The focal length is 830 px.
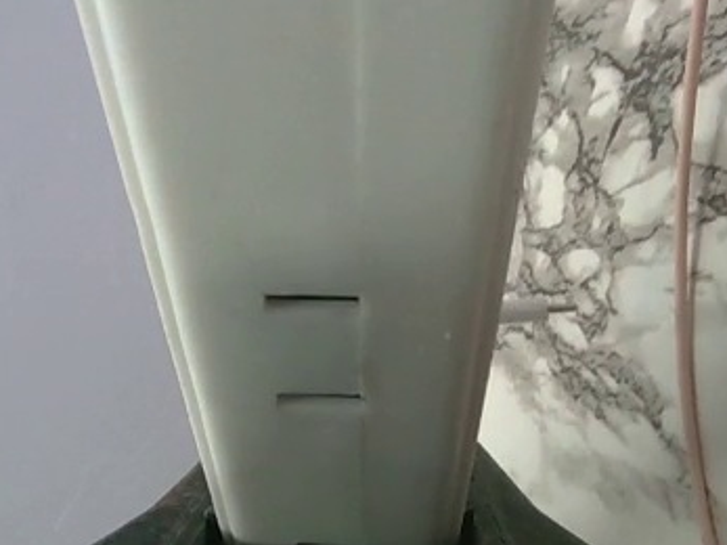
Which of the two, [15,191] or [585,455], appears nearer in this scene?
[585,455]

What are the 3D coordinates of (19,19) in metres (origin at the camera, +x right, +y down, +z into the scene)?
(-0.237, -0.173, 0.591)

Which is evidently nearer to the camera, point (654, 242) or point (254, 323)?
point (254, 323)

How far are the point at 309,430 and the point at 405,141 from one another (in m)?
0.035

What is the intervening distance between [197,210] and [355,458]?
3.4 centimetres

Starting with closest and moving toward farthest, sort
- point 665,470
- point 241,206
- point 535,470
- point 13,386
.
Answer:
point 241,206
point 665,470
point 535,470
point 13,386

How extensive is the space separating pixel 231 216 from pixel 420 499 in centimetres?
4.3

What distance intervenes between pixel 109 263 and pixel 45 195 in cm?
6.3

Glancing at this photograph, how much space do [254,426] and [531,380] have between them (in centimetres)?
22.2

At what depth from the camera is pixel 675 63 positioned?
210 mm

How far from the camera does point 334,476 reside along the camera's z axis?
0.091 metres

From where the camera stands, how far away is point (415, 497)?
3.70 inches

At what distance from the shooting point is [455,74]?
0.202 ft

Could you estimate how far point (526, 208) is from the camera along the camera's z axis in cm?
29.8

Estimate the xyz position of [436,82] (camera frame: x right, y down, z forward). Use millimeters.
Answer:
(5, -14, 62)

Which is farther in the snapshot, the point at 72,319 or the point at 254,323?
the point at 72,319

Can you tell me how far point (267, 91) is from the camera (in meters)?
0.063

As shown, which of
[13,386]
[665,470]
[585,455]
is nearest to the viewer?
[665,470]

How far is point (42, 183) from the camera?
587 mm

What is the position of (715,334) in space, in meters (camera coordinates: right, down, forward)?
(0.084, 0.015, 0.192)

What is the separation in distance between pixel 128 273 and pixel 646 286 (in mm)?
447

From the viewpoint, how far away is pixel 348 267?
0.073 metres

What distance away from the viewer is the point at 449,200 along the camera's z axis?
0.069 m
